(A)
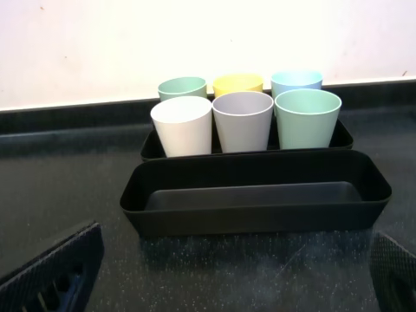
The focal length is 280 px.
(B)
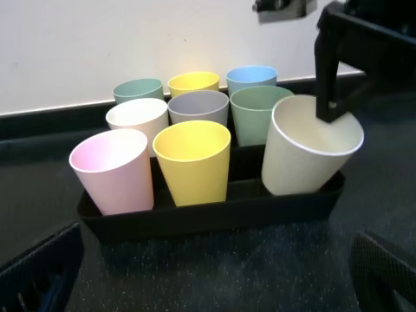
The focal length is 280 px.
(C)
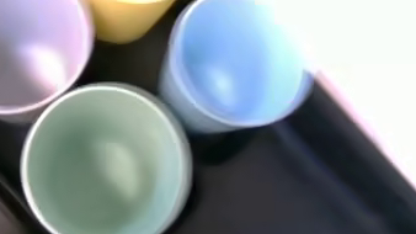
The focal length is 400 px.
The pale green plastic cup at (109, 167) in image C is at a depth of 26 centimeters.
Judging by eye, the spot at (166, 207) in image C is 19 centimeters from the camera.
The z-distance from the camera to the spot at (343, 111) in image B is 24 centimeters.
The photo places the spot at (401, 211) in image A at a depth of 29 centimeters.
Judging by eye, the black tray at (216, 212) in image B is 27 centimeters from the camera.
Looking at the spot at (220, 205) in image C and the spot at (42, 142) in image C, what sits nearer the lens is the spot at (42, 142) in image C.
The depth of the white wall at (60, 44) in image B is 43 centimeters.
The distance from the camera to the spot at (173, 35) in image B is 43 centimeters.
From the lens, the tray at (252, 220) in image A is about 27 centimeters away.
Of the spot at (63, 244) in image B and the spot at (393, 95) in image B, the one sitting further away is the spot at (393, 95) in image B.
